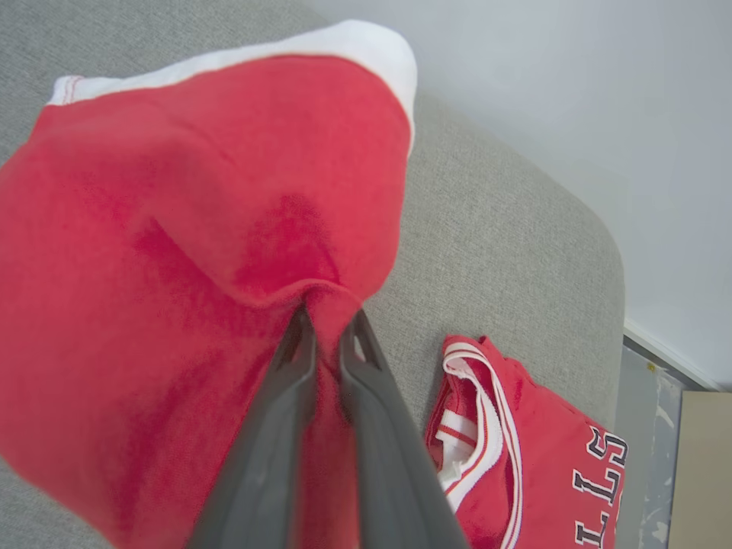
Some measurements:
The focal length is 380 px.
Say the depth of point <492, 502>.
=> About 0.201m
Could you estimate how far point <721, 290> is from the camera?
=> About 0.598m
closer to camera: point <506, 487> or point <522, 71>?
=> Point <506, 487>
